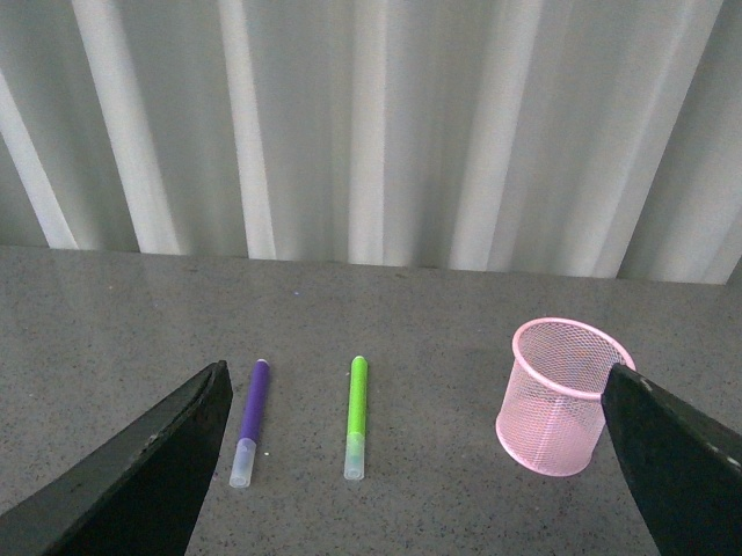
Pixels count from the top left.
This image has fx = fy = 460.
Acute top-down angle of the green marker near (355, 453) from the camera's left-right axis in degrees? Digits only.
89
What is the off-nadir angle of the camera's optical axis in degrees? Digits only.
59
